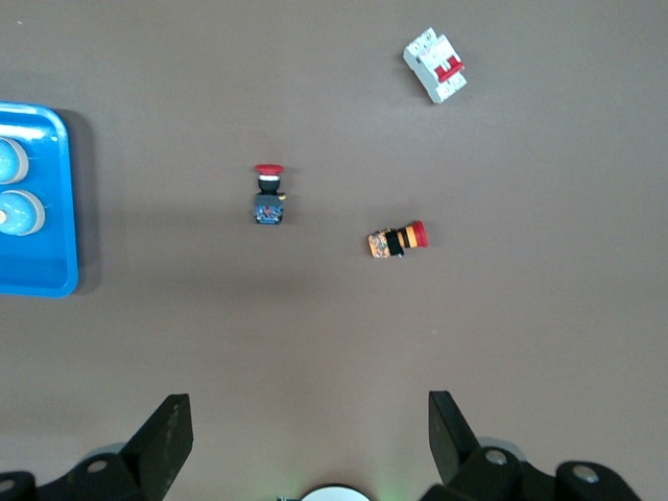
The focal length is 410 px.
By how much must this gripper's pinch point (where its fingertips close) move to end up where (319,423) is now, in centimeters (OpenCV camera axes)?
(-1.6, 21.5, 48.3)

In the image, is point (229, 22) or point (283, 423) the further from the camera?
point (283, 423)

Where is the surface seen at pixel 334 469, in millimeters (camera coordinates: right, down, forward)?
(-3, 360, 666)

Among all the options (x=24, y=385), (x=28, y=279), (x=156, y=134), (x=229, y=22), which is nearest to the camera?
(x=229, y=22)

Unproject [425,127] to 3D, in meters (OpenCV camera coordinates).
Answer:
(0.118, -0.166, 0.538)

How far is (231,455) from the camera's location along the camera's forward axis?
0.665 meters

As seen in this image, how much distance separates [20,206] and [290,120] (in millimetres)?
385

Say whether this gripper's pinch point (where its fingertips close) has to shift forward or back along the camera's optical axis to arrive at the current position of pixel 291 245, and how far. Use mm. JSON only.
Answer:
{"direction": "forward", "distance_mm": 416}

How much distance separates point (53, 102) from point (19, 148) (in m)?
0.079

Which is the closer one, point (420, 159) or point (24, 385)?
point (420, 159)

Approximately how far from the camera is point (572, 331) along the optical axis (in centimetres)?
60.0

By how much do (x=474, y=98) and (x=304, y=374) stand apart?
465 mm

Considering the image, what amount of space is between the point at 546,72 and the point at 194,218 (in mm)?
512

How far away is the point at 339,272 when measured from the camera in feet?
1.928

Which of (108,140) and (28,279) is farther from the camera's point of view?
(28,279)

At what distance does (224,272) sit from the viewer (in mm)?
592

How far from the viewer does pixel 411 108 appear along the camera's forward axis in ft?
1.748

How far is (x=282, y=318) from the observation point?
606mm

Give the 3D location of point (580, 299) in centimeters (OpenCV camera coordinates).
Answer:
(35.8, 6.9, 58.8)

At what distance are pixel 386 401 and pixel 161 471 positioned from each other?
556 mm

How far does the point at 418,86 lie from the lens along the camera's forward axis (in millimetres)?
526

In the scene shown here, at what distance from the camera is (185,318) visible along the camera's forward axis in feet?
2.002

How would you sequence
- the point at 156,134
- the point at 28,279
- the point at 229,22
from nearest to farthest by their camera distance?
the point at 229,22 < the point at 156,134 < the point at 28,279

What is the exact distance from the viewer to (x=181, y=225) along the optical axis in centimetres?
57.7

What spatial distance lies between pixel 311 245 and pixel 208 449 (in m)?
0.388

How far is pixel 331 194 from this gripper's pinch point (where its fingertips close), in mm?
422

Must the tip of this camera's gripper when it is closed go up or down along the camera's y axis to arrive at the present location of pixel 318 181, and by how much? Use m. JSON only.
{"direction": "up", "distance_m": 0.158}
